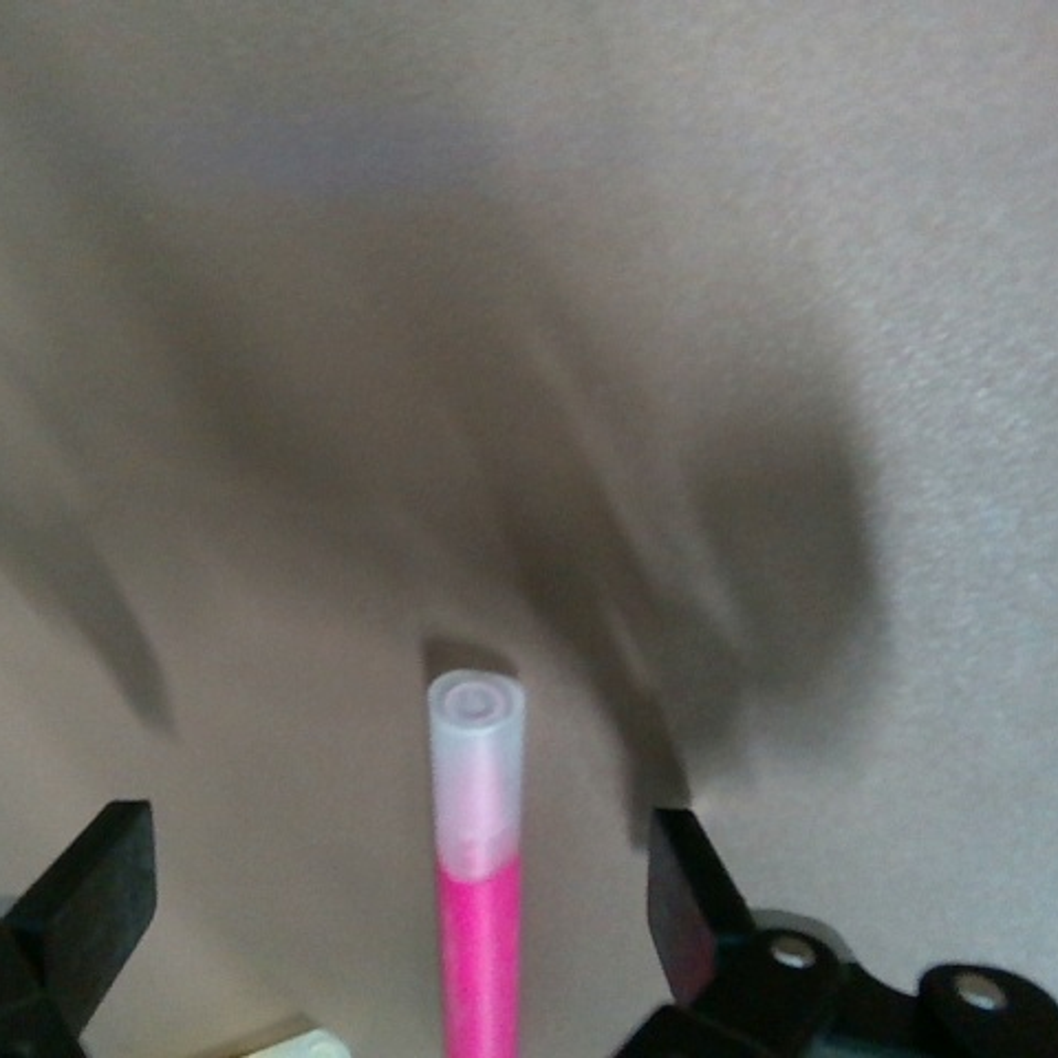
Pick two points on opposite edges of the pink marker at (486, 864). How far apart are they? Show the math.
True size ≈ 1.4 cm
Opposite edges: (439, 864), (519, 864)
Size in pixels = 519 - 439 = 80 px
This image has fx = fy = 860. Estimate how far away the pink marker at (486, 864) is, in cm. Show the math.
Depth = focal length * true size / size in pixels = 860 * 1.4 / 80 = 15.1 cm
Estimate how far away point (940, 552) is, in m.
0.111
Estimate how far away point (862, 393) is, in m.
0.103
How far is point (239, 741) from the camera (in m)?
0.165
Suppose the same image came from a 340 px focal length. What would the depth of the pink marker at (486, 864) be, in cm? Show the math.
Depth = focal length * true size / size in pixels = 340 * 1.4 / 80 = 5.9 cm
